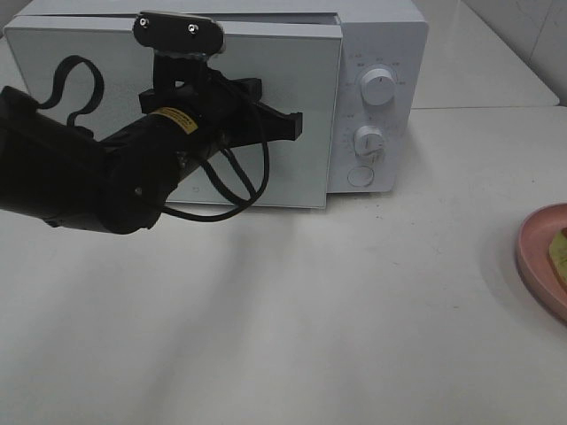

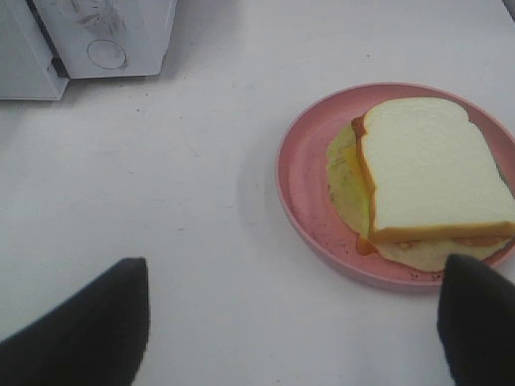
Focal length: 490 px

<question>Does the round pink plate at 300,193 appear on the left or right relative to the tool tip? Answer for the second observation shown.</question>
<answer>right</answer>
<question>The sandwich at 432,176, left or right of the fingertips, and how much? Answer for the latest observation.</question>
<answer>11.0cm to the right</answer>
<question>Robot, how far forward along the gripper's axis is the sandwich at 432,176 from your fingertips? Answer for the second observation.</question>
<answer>approx. 24.2cm</answer>
